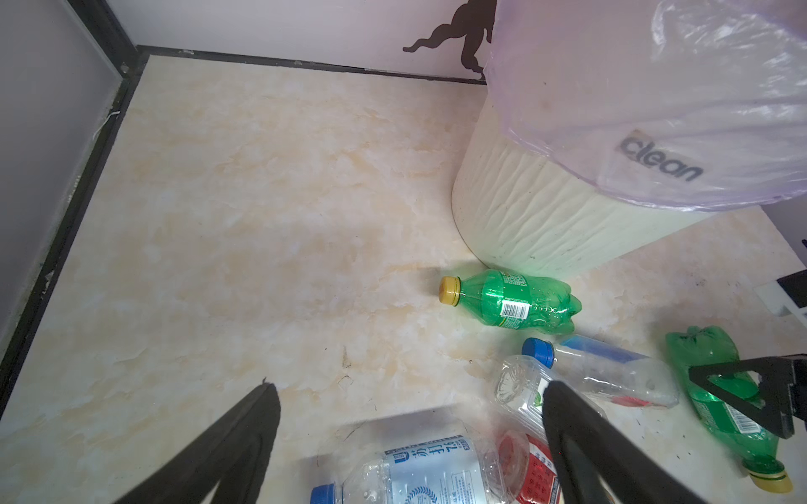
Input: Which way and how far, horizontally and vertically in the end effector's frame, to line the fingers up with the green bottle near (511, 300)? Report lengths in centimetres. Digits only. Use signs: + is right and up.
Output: (11.6, -10.5)
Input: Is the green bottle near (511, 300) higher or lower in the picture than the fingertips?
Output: higher
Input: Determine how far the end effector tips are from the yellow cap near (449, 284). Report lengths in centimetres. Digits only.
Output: 23.0
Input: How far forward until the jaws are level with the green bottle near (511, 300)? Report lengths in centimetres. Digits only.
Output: 18.5
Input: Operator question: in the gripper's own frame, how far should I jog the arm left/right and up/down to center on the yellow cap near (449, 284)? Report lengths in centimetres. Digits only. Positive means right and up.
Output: (5.1, -9.8)
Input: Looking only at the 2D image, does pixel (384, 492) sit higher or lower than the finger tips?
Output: lower
